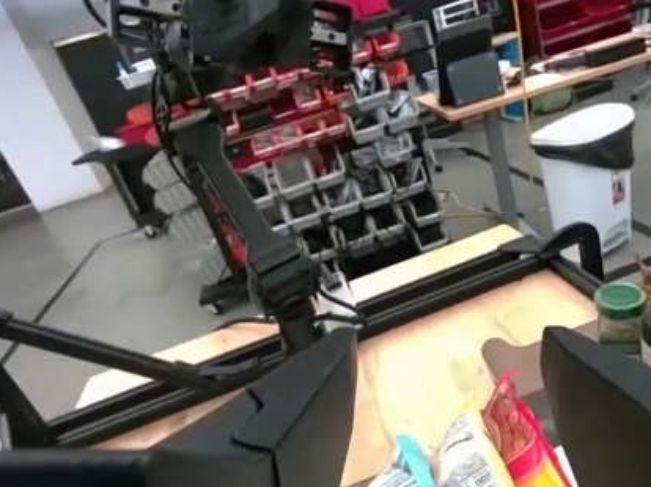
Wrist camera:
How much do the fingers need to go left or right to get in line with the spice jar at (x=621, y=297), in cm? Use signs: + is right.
18.8
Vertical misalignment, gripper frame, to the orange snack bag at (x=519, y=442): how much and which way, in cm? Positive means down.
18.3
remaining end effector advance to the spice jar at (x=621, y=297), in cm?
31.8
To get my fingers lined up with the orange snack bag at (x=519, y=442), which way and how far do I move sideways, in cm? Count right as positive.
7.2
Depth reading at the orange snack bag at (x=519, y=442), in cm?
34.6
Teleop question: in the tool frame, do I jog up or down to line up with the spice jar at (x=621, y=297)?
down
